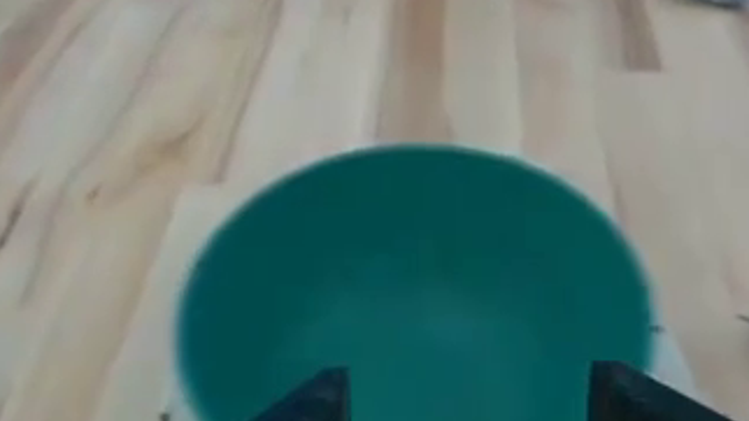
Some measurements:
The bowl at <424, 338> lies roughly 0.193 m from the fingertips.
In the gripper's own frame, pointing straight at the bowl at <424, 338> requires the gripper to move down.
